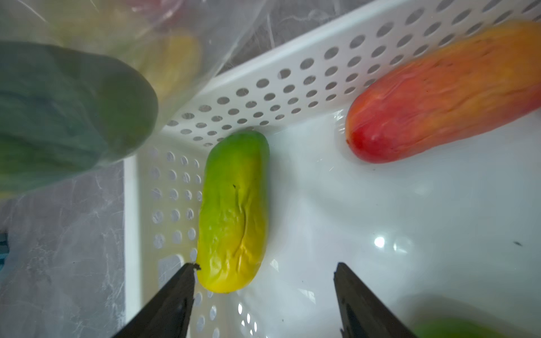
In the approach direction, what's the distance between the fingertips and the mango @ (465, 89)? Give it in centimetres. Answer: 5.1 cm
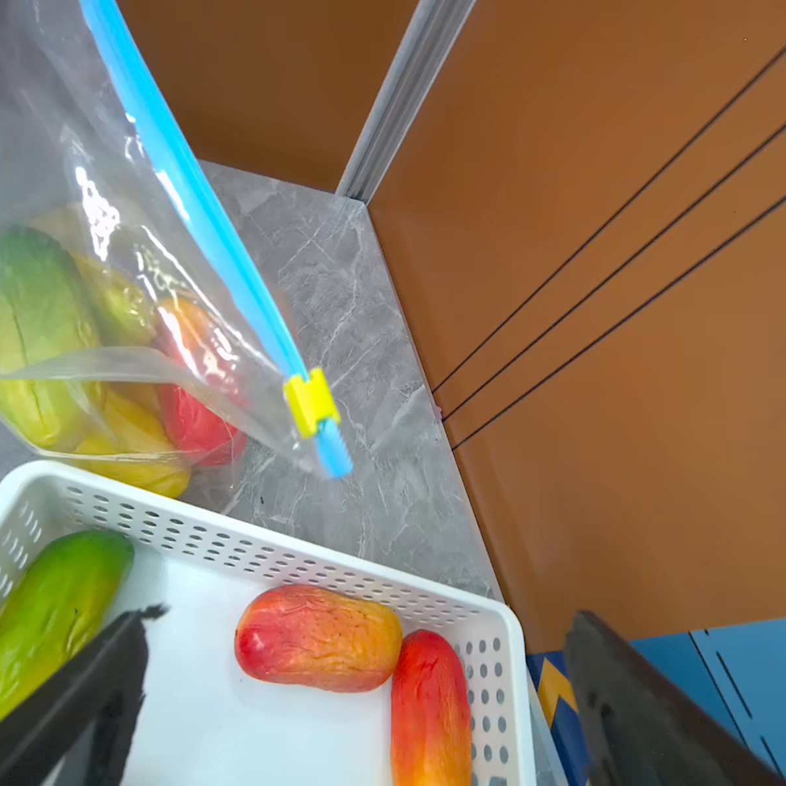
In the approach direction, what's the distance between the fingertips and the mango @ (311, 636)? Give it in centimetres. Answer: 12.5 cm
